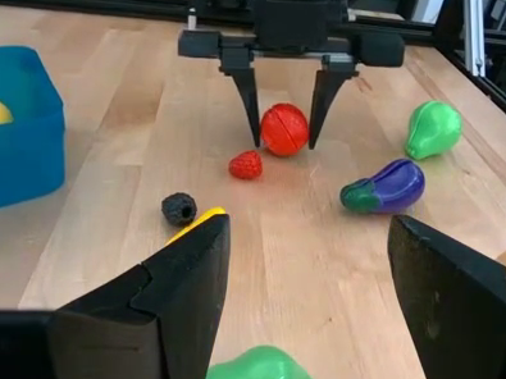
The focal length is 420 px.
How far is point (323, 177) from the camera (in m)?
0.357
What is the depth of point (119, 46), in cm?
52.2
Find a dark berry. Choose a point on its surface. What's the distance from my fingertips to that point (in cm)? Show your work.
Where the fingertips would meet: pixel (308, 231), depth ≈ 11.0 cm
Dark berry: pixel (181, 206), depth ≈ 27.9 cm
Ahead = object depth - fingertip depth = 27.9 - 11.0 = 16.9 cm
Right of the fingertips ≈ -7.0 cm
Down from the fingertips ≈ 1.3 cm
Straight-line distance = √(ahead² + right² + down²) = √(16.9² + (-7.0)² + 1.3²) = 18.3 cm
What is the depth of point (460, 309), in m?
0.070
